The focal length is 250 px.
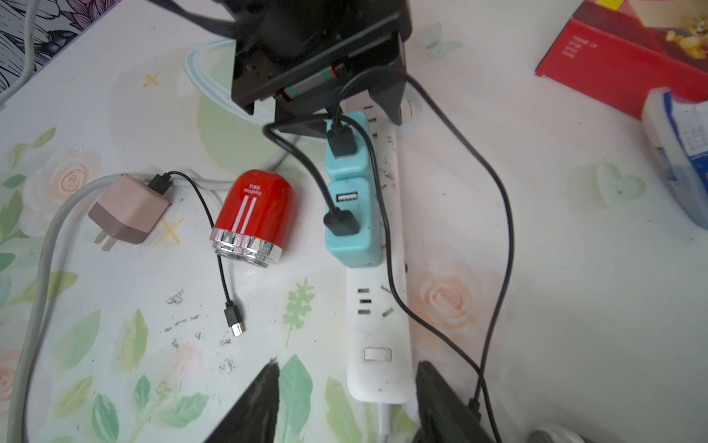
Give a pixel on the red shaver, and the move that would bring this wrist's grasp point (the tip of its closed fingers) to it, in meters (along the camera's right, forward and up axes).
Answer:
(253, 215), offset (-0.071, 0.090, 0.062)

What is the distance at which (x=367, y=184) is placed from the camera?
0.138 meters

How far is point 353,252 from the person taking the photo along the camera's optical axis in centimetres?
13.3

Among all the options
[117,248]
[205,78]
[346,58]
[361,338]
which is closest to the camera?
[346,58]

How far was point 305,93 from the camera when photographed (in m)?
0.142

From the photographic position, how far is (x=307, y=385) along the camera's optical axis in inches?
7.02

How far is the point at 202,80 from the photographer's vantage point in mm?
279

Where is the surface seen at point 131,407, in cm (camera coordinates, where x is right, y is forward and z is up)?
(-16.6, 19.0, -12.5)

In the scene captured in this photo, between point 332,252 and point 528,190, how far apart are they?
0.557ft

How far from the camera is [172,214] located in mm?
235

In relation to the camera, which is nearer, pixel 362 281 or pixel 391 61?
pixel 391 61

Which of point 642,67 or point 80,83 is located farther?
point 80,83

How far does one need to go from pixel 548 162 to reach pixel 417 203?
11.0 centimetres

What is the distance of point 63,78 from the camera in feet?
1.028

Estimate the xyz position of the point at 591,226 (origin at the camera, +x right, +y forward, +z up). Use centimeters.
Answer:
(18.2, 18.4, 0.4)

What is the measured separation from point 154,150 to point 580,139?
39.9 centimetres

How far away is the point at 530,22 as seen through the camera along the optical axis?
0.795 feet

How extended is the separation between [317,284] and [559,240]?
0.608 feet
